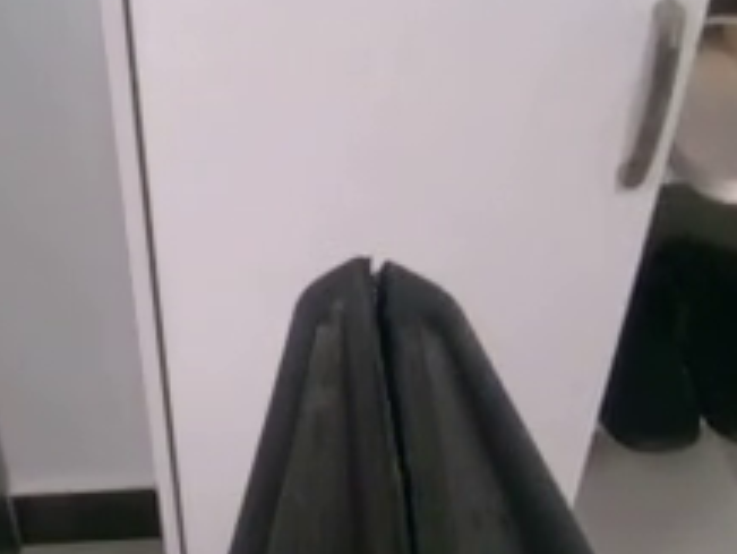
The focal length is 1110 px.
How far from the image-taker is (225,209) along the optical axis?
549 millimetres

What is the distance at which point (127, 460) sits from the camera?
41.04 inches

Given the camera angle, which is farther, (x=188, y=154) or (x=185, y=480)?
(x=185, y=480)

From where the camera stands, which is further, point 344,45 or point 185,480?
point 185,480

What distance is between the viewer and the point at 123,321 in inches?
36.99

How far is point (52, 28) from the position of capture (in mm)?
782

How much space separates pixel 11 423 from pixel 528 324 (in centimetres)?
58.2

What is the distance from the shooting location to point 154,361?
1.974ft

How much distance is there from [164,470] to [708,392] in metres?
0.382

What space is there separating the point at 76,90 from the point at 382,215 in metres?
0.353

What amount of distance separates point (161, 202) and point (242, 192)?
41 mm

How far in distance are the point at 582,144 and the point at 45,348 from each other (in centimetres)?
57.5

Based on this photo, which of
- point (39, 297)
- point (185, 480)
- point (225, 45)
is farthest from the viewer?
point (39, 297)

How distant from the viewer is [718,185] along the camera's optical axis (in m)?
0.620

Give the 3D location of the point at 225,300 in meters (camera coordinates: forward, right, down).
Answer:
(0.582, -0.076, 0.013)

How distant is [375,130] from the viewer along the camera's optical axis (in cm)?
52.9

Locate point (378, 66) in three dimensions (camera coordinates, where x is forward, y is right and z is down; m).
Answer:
(0.509, 0.004, -0.094)

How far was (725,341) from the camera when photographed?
2.674ft

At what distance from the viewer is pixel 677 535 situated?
96.0 centimetres

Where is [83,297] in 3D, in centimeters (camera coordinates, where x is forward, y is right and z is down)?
(92.3, -24.2, 1.8)

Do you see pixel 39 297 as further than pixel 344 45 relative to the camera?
Yes

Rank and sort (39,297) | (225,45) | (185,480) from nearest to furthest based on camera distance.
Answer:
(225,45) → (185,480) → (39,297)

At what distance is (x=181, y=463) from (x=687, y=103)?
36.6 centimetres
